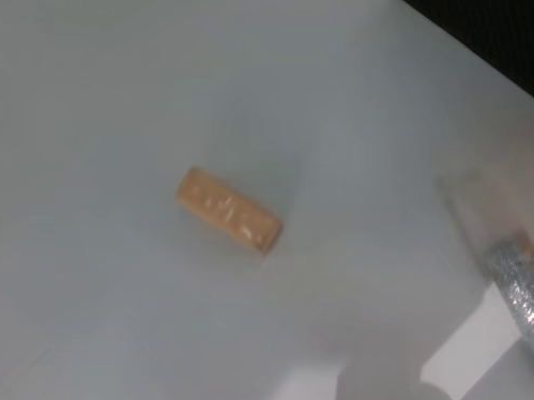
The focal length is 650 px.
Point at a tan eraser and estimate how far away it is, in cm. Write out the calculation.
Position in the image: (229, 211)
Endpoints: (182, 181), (275, 240)
Span in pixels = sqrt((275 - 182)^2 + (240 - 181)^2) = 110 px
Physical span ≈ 3.3 cm
Distance from the camera = focal length * physical span / span in pixels = 650 * 3.3 / 110 = 19.5 cm
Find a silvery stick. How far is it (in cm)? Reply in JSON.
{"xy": [513, 285], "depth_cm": 19.1}
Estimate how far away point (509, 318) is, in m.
0.194
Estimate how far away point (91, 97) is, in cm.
22.4
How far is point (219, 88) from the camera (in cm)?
21.8
